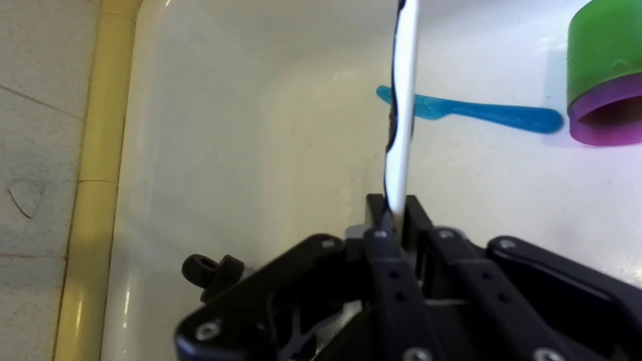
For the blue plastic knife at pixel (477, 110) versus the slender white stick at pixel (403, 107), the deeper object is the blue plastic knife.
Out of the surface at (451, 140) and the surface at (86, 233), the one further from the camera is the surface at (451, 140).
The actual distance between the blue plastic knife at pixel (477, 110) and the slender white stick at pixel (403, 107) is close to 24.3 centimetres.
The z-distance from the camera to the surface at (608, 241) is 29.1 centimetres.
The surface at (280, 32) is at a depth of 38.9 centimetres.
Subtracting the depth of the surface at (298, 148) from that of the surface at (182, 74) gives -7.9 centimetres.
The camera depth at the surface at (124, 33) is 32.4 centimetres.
